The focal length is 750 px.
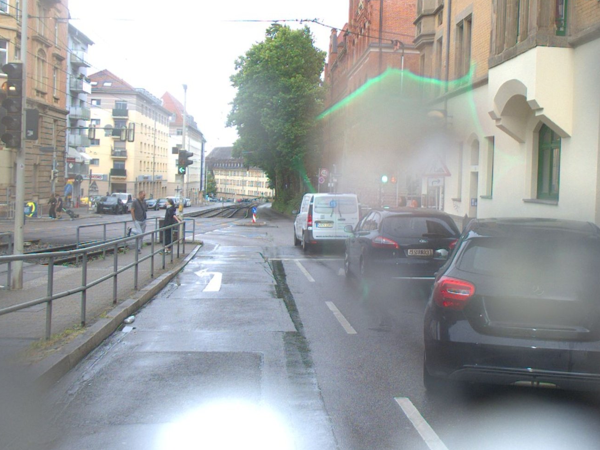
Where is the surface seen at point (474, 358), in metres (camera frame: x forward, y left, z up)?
(5.55, -1.30, -0.95)

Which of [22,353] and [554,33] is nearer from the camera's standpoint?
[22,353]

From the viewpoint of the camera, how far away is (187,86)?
1017 inches

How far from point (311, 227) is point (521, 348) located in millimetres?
18018

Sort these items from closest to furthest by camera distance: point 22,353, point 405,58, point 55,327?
point 22,353, point 55,327, point 405,58

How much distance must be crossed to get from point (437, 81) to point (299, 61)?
4926 centimetres

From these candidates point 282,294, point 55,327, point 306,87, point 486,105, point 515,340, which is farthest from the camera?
point 306,87

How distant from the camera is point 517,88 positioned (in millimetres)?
17462

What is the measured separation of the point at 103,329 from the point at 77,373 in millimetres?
1442

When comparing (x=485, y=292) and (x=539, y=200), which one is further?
(x=539, y=200)

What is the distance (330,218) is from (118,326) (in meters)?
14.7

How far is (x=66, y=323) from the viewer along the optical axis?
30.6 ft

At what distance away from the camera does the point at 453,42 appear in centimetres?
2693

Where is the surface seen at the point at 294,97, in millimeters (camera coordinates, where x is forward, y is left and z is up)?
(75665, 571, 12382)

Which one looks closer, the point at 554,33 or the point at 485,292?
the point at 485,292

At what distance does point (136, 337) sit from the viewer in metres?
8.62

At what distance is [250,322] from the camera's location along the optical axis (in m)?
9.66

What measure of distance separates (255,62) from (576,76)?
65.6m

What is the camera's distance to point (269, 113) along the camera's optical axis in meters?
75.9

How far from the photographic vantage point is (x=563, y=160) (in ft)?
54.6

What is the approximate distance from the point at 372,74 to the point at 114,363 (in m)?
47.4

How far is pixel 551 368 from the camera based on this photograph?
5.40m

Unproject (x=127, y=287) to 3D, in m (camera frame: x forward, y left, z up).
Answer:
(13.35, 3.05, -1.05)
